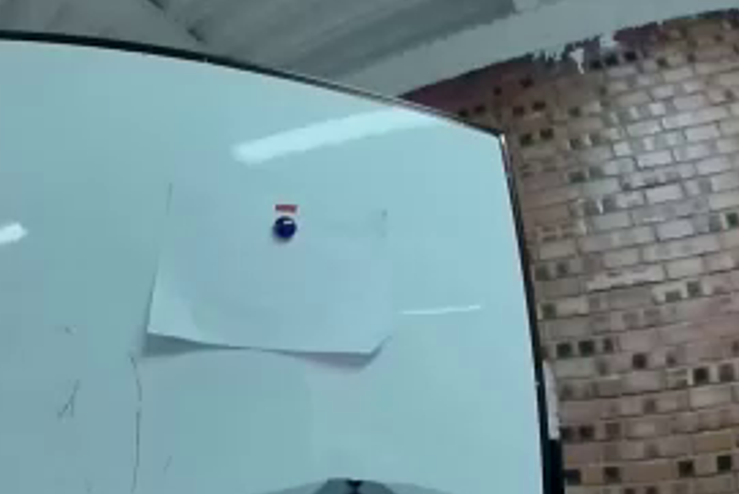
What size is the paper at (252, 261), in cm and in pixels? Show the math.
True size ~ 28.8 cm
Edge pixels: (161, 253), (389, 275)
Apparent size = sqrt((389 - 161)**2 + (275 - 253)**2) = 229 px
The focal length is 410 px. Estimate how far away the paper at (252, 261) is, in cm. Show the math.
Depth = focal length * true size / apparent size = 410 * 28.8 / 229 = 51.6 cm
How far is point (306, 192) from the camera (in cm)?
54.1
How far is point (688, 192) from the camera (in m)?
1.05
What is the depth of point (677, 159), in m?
1.08
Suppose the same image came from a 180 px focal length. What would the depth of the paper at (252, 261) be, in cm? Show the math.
Depth = focal length * true size / apparent size = 180 * 28.8 / 229 = 22.6 cm
